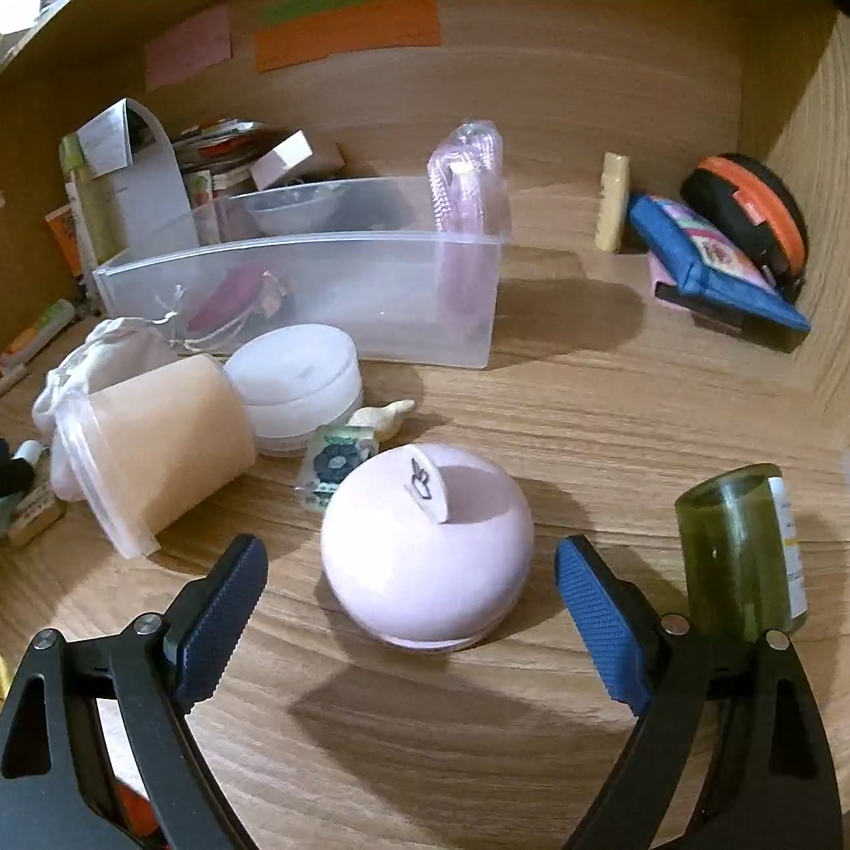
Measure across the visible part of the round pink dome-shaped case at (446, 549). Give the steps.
True size ≈ 5.7 cm
Opposite edges: (321, 528), (530, 564)
Apparent size = √((530 - 321)² + (564 - 528)²) = 212 px
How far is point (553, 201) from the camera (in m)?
0.350
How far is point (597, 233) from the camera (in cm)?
33.4
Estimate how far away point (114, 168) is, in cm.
24.3
